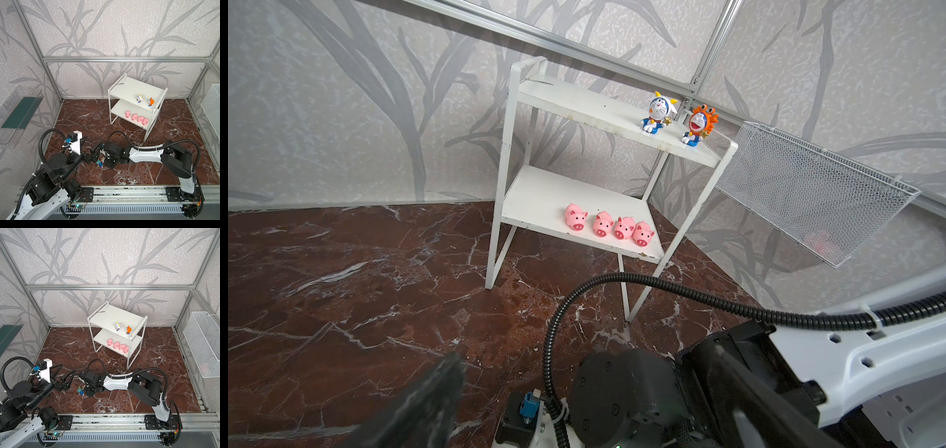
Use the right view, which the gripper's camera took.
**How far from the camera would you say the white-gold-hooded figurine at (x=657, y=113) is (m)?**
0.327

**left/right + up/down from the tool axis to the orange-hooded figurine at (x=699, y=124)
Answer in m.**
0.158 right, then 0.047 up

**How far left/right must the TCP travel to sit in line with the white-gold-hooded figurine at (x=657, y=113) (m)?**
0.097 right

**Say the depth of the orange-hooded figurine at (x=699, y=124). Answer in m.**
0.338

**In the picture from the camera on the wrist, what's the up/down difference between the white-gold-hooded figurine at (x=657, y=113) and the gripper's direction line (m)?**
0.060 up

